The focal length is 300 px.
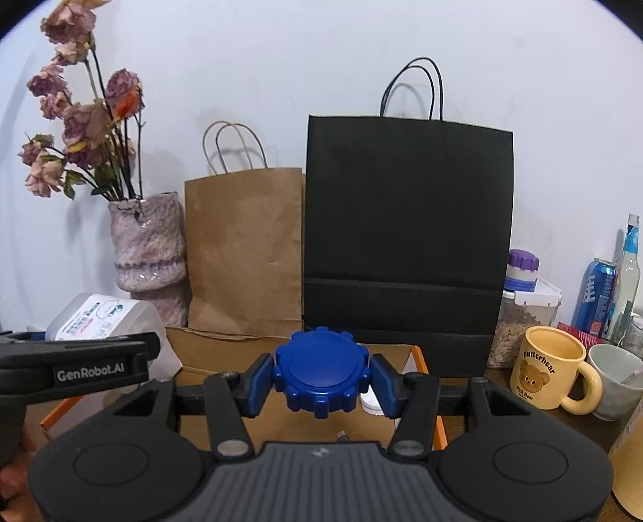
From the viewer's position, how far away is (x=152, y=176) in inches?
18.64

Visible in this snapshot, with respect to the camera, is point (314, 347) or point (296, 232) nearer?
point (314, 347)

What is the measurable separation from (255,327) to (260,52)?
1.496ft

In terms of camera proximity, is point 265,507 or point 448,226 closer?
point 265,507

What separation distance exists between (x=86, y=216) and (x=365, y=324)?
676 millimetres

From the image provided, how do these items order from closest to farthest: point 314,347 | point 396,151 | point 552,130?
point 314,347 < point 396,151 < point 552,130

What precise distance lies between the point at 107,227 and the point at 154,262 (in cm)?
27.0

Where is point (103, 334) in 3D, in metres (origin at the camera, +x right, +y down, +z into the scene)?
(-0.138, 0.028, 0.149)

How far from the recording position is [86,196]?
51.6 centimetres

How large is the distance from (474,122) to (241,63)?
0.391m

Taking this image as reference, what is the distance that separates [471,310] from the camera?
0.344m

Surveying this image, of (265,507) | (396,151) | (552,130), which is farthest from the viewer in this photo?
(552,130)

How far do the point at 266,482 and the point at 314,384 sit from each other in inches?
3.31

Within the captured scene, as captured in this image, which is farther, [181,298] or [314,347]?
[181,298]

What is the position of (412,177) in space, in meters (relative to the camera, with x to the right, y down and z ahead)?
(0.103, -0.129, 0.313)

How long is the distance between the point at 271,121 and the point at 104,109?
260mm

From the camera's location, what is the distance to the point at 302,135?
417 millimetres

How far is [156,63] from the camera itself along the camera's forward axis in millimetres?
391

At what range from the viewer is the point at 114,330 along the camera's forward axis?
153 mm

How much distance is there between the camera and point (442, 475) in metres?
0.046

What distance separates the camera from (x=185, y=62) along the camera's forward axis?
388 millimetres

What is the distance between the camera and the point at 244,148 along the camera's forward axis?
436mm

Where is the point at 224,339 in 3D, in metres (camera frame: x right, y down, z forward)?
(-0.122, 0.061, 0.353)
